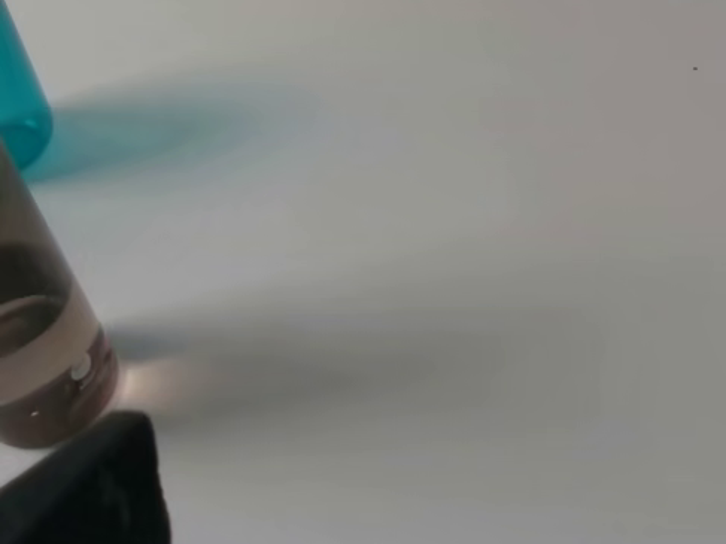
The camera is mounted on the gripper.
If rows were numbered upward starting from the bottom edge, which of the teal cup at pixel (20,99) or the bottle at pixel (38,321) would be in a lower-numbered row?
The bottle
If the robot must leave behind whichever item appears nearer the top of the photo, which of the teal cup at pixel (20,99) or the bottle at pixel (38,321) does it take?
The bottle
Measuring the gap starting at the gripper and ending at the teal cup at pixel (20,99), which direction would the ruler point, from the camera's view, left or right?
Left
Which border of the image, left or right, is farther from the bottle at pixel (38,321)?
Right
